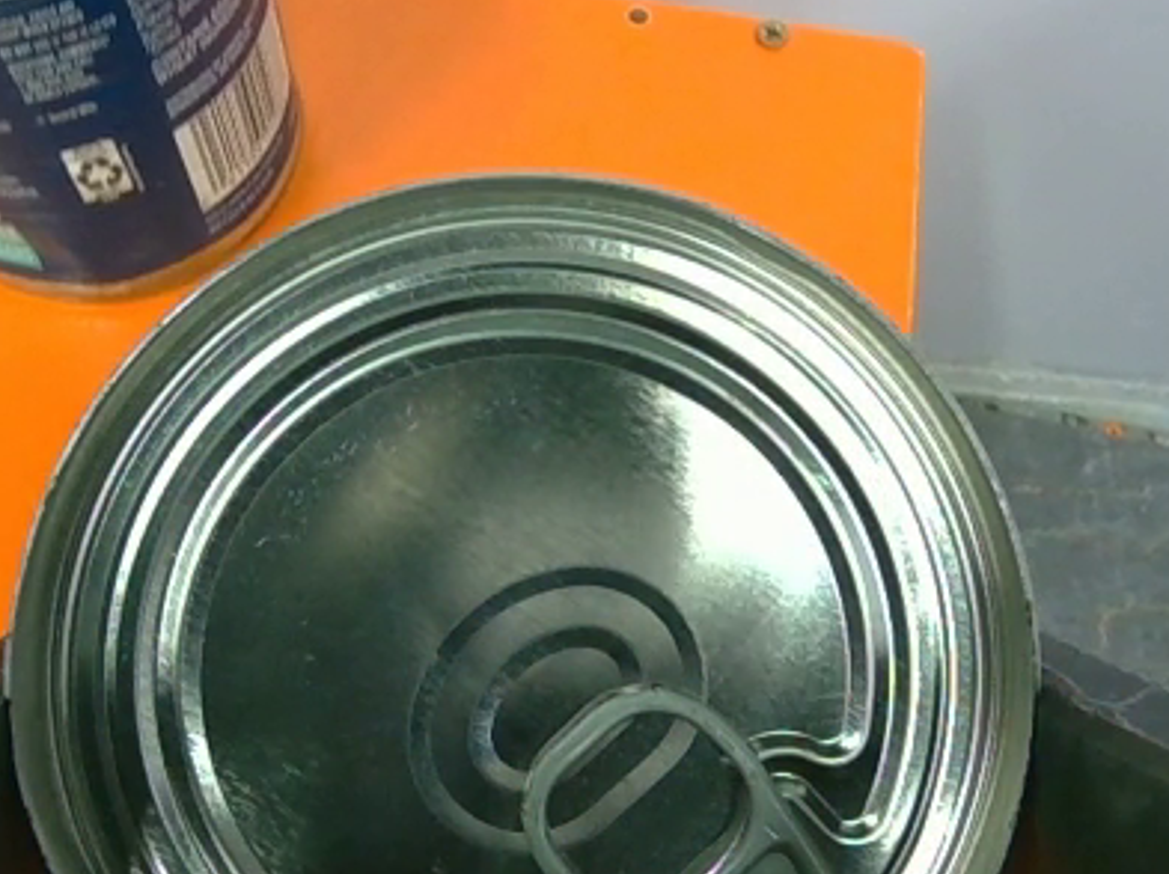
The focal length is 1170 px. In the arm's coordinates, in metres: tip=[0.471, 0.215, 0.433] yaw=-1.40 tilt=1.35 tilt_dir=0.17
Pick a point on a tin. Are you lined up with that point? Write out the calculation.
Tin: pixel (522, 643)
Going straight down, the gripper lands at: (530, 586)
Gap right in the picture ≈ -0.002 m
Gap up in the picture ≈ -0.022 m
Picture right, in the arm's axes = (cos(yaw), sin(yaw)) = (cos(-1.40), sin(-1.40)) = (0.170, -0.985)
Picture up, in the arm's axes = (-sin(yaw), cos(yaw)) = (0.985, 0.170)
Move = gap right × picture right + gap up × picture up = -0.002 × (0.170, -0.985) + (-0.022) × (0.985, 0.170) = (-0.022, -0.002) m
Target = tip + move = (0.471, 0.215) + (-0.022, -0.002) = (0.449, 0.213) m
Distance to move = √((-0.022)² + (-0.002)²) = 0.022 m
Lined up (within 0.02 m)? 0.022 ≥ 0.02, so no
